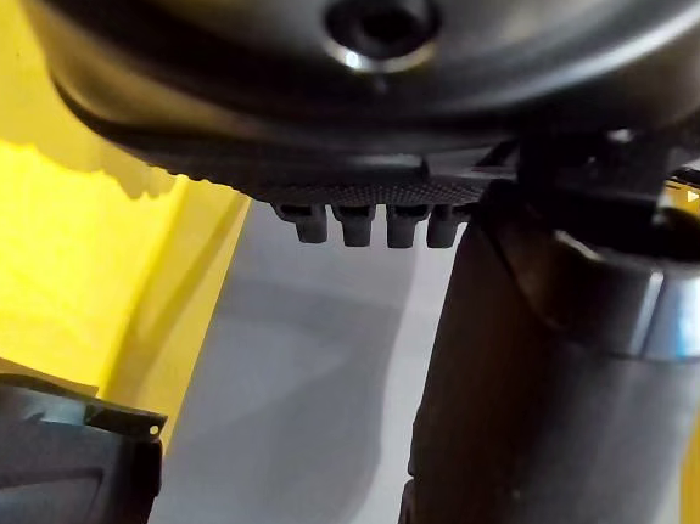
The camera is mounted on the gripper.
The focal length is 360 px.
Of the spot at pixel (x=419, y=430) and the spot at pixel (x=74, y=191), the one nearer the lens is the spot at pixel (x=419, y=430).
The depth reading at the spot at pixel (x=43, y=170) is 164 mm.
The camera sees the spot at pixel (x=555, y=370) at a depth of 44 mm.
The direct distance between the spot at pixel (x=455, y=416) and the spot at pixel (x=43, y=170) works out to 192 mm.
